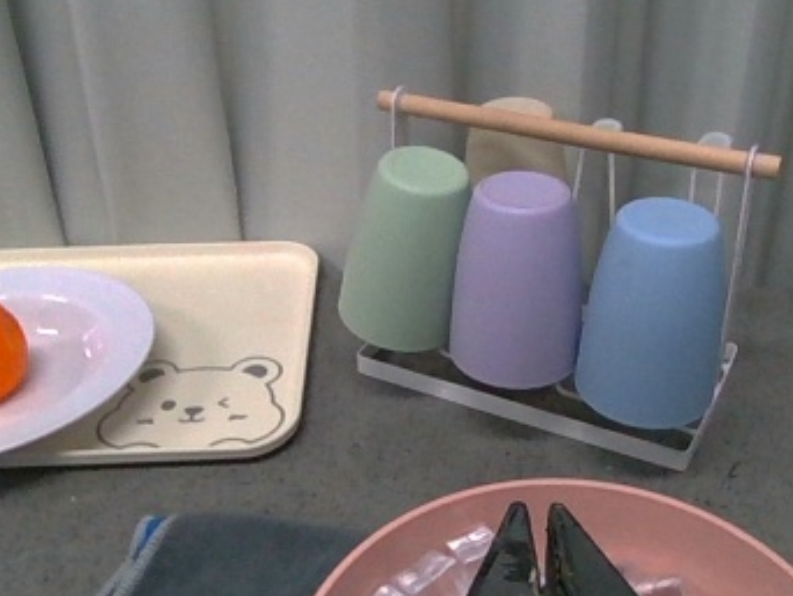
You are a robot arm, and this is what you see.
Actual length of the pale green cup at (406, 237), please. Measure in metres.
Answer: 0.123 m
